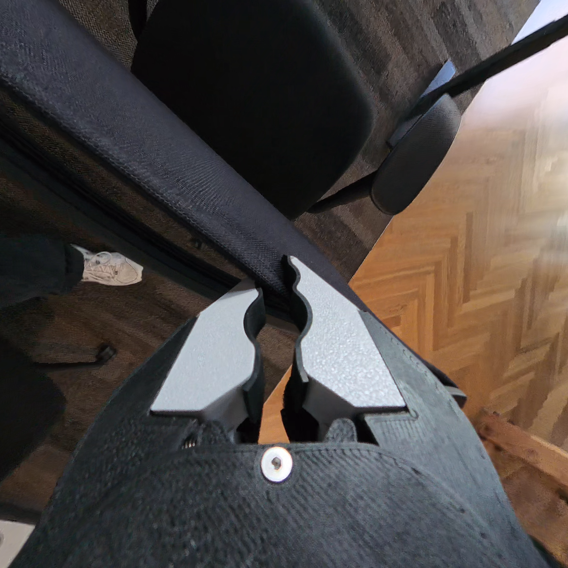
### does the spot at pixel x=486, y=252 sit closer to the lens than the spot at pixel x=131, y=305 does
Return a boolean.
false

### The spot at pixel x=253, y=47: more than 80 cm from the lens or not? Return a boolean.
false

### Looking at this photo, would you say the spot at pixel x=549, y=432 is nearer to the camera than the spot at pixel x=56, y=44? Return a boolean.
false

